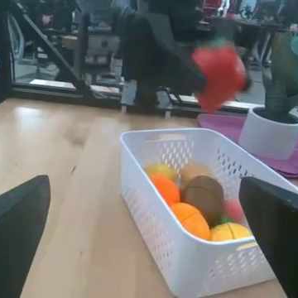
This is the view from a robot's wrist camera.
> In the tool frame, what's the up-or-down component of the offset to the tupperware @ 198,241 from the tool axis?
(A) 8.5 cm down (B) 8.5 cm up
(A)
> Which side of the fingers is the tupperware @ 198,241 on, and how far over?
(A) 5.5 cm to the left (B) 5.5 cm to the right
(B)
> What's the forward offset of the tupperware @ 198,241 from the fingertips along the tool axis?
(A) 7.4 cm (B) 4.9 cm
(A)
